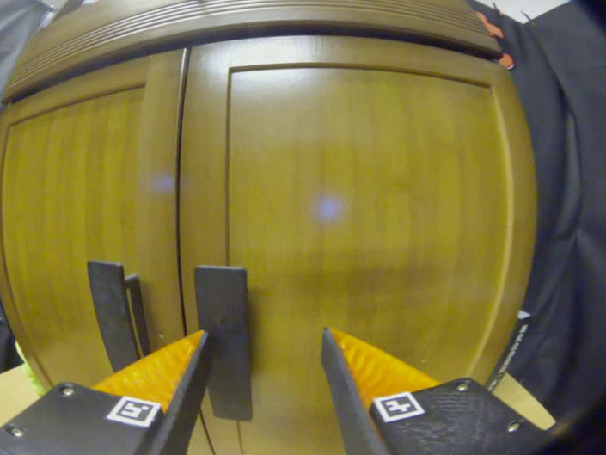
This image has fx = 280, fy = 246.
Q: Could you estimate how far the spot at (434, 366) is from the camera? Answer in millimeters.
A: 188
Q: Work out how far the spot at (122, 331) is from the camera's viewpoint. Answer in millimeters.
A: 141
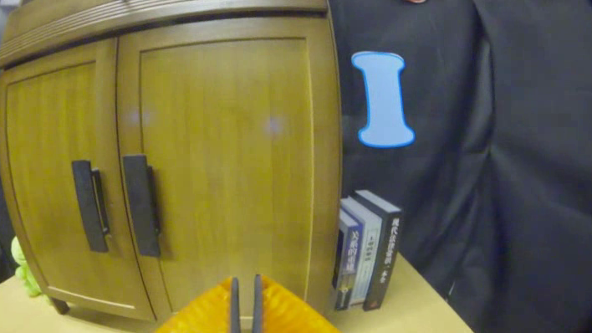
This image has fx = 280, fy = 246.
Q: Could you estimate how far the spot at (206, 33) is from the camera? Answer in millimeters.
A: 276
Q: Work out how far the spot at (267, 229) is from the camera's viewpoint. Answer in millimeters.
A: 334
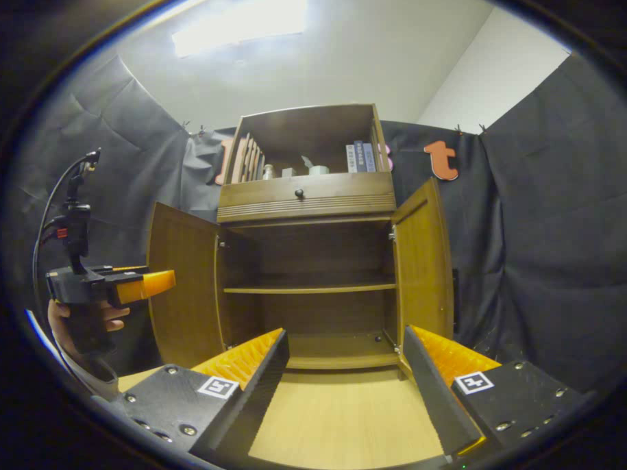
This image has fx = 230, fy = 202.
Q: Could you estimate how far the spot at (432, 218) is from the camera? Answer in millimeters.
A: 346
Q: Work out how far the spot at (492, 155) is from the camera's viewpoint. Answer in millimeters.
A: 921
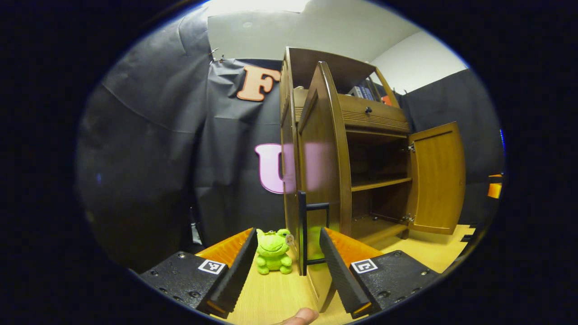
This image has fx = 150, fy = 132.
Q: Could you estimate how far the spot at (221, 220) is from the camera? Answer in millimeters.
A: 537
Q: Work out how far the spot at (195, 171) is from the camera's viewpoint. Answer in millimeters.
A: 468
